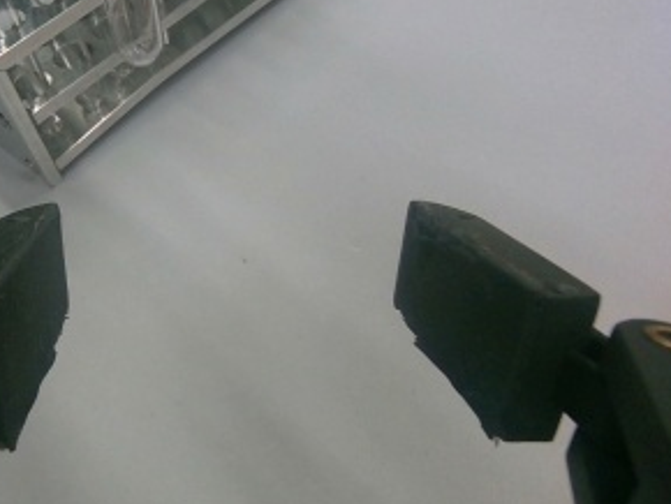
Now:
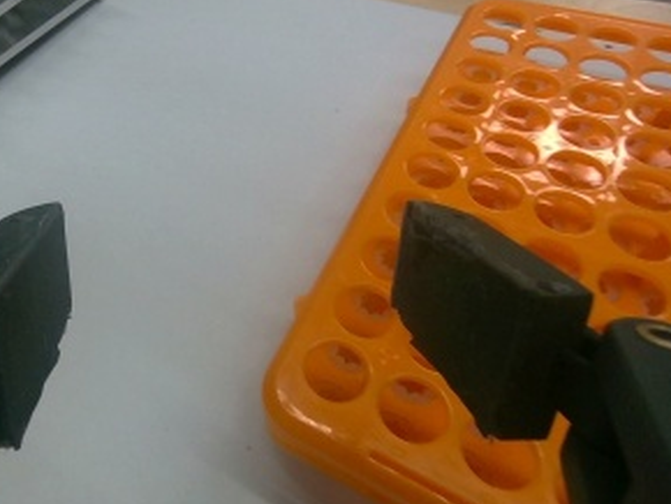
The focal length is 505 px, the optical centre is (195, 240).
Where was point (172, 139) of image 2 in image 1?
[460, 156]
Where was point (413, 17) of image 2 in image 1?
out of view
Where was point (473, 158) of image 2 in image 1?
out of view
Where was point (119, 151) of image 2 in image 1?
[390, 160]
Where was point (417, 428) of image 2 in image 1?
out of view
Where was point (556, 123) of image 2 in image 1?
out of view
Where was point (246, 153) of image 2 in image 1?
[566, 192]
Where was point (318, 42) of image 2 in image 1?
[653, 45]
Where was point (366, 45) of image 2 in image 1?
out of view
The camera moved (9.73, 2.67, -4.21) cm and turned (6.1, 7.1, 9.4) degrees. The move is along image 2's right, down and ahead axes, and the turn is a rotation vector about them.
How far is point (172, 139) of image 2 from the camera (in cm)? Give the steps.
Match in image 1: (460, 156)
Lens distortion: small
Corrected for the turn = (460, 156) rotated by (-6.1, -7.1, -9.4) degrees = (370, 179)
Disparity in x = 370 - 172 = 198 px
Pixels from centre = 370 - 195 = 175 px
Depth = (focal length * move right - pixels from centre * move ahead) / disparity = (505 * 9.73 - 175 * (-4.21)) / 198 = (4913.65 - (-736.75)) / 198 = 5650.4 / 198 = 28.5 cm
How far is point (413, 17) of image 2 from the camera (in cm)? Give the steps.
Match in image 1: out of view, so can't triangulate
Estimated depth: about 33.0 cm
